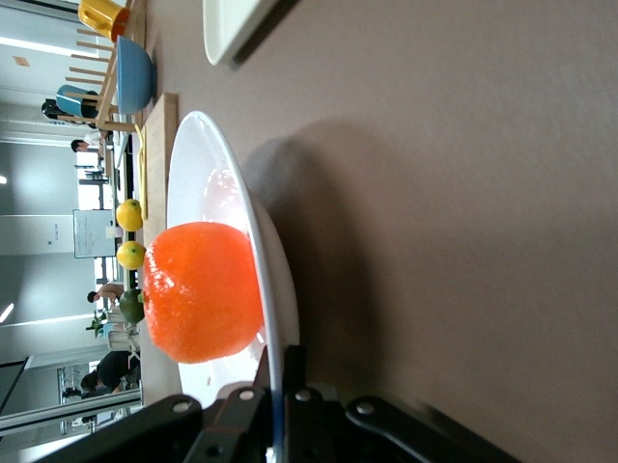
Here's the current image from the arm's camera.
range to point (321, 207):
6.9 inches.
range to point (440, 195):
4.4 inches.
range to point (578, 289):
3.2 inches.
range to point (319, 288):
7.0 inches.
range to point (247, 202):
5.6 inches.
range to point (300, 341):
7.8 inches.
